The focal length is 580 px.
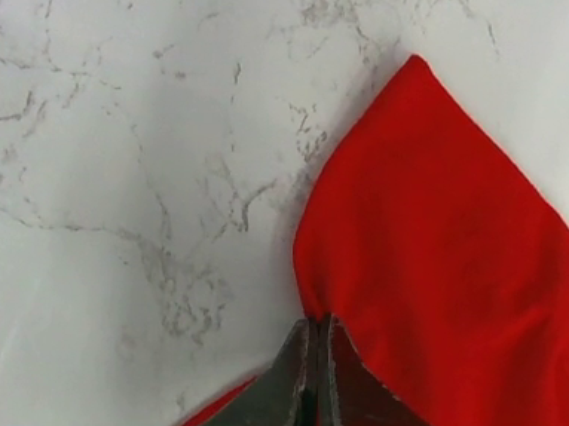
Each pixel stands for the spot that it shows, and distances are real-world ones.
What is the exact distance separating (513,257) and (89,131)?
4.58 inches

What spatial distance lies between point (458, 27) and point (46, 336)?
12.7 centimetres

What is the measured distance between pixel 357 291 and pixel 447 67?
0.209ft

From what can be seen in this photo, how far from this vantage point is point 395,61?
0.489ft

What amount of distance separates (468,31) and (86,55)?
95 millimetres

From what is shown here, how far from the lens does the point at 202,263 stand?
0.141 m

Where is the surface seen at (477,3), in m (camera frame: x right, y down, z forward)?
(0.051, -0.055, 0.154)

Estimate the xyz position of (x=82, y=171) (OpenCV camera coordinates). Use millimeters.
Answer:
(-44, -9, 130)

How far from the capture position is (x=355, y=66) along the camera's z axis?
146mm

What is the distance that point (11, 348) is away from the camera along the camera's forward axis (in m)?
0.130

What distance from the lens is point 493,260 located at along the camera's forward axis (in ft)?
0.528

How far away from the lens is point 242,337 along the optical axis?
14.6cm

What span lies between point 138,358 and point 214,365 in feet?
0.061

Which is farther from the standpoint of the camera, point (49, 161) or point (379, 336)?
point (379, 336)

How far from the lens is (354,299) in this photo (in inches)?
5.87

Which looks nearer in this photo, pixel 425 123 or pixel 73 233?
pixel 73 233

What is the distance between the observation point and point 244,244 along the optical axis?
14.3cm

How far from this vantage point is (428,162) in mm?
154

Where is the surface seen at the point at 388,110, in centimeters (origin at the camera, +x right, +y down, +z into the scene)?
(2.7, -2.6, 14.9)

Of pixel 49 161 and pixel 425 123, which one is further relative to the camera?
pixel 425 123

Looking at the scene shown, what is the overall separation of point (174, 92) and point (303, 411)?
0.080 metres
